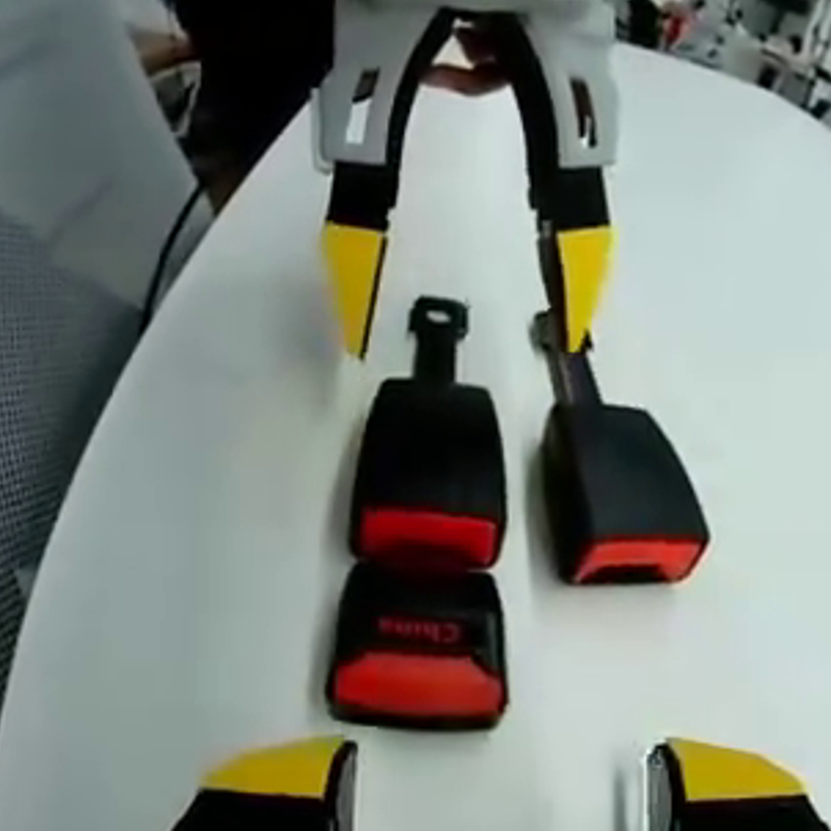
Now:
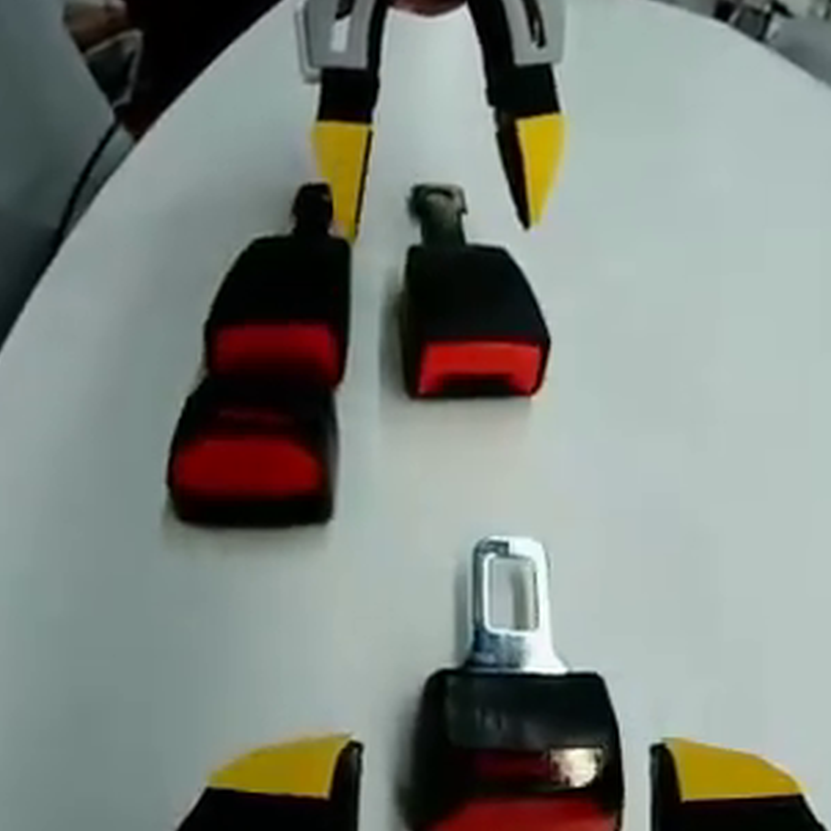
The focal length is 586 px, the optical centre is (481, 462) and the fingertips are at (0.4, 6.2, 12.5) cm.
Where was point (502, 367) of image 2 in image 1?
[660, 558]
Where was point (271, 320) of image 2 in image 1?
[426, 504]
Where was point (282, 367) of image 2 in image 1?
[438, 557]
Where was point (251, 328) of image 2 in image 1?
[405, 512]
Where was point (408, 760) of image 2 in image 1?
out of view
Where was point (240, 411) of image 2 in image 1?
[403, 621]
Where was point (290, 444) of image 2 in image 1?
[463, 664]
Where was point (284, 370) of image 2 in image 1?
[441, 561]
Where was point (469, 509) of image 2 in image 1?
[626, 708]
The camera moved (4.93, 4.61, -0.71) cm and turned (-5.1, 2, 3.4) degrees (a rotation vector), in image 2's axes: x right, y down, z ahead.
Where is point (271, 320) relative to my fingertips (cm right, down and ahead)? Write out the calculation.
Same point in image 1: (426, 504)
Lens distortion: too large to triangulate
Depth ≈ 18.6 cm
Right of the camera ≈ -7.2 cm
Down from the camera ≈ -4.8 cm
From the fingertips = (right, down, depth) - fingertips = (-7.2, -4.8, 18.6) - (0.4, 6.2, 12.5) = (-7.6, -11.0, 6.1) cm
Would closing now pinch that exact spot? no
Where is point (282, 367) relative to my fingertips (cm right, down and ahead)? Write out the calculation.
Same point in image 1: (438, 557)
Lens distortion: too large to triangulate
Depth ≈ 19.1 cm
Right of the camera ≈ -6.9 cm
Down from the camera ≈ -3.3 cm
From the fingertips = (right, down, depth) - fingertips = (-6.9, -3.3, 19.1) - (0.4, 6.2, 12.5) = (-7.3, -9.5, 6.6) cm
Would closing now pinch that exact spot? no
